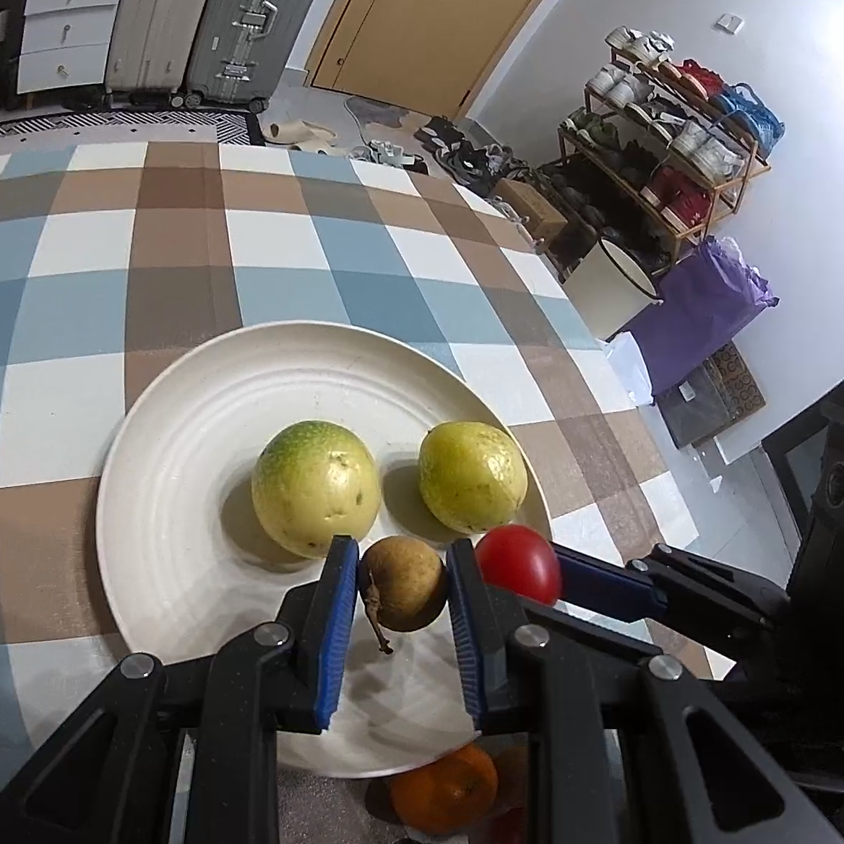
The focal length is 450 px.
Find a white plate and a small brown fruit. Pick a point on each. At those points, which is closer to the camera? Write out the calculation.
White plate: at (161, 445), depth ≈ 16.1 cm
Small brown fruit: at (404, 582), depth ≈ 11.3 cm
Comparison: 11.3 < 16.1
Closer to the camera: small brown fruit
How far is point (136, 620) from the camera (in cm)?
11.9
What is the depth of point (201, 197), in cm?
26.6
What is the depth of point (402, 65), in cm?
177.3
